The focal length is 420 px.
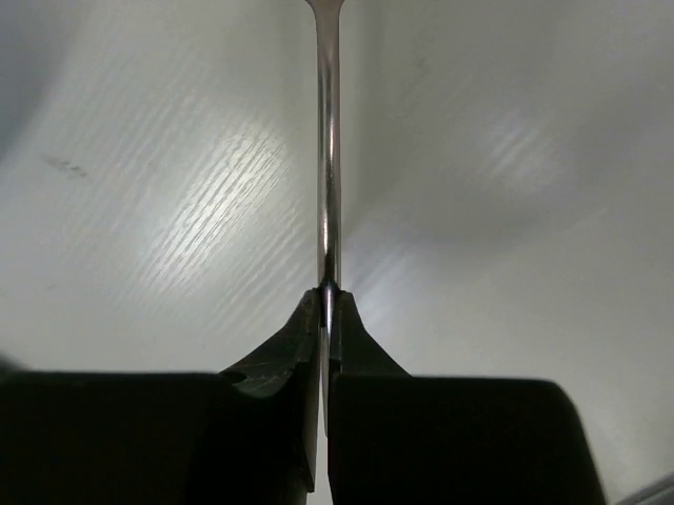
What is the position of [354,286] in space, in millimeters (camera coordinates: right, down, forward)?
(3, 16, 179)

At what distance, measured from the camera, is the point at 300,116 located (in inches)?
5.82

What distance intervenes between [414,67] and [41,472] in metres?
0.143

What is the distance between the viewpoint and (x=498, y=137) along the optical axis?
15.1 centimetres

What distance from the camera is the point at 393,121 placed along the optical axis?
149 mm

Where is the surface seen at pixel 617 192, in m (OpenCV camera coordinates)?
(0.106, -0.023, 0.160)

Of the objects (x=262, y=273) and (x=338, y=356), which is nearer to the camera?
(x=338, y=356)

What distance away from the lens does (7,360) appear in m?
0.198

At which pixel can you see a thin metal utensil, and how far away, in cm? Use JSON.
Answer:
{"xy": [329, 158], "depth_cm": 15.4}

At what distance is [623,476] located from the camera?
0.775 ft

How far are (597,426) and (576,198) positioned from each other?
0.136m

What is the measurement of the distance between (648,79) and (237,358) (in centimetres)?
20.0

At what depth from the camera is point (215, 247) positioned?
0.171m

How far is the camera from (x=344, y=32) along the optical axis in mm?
136

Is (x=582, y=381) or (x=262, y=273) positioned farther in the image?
(x=582, y=381)

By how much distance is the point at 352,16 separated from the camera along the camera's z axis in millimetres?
134

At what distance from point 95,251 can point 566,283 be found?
7.93 inches

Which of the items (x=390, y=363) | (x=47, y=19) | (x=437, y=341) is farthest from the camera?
(x=437, y=341)
